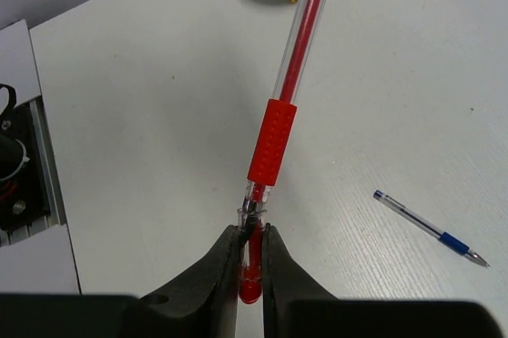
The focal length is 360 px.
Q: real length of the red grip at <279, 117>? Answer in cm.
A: 2.8 centimetres
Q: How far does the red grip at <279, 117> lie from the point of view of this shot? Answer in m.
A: 0.118 metres
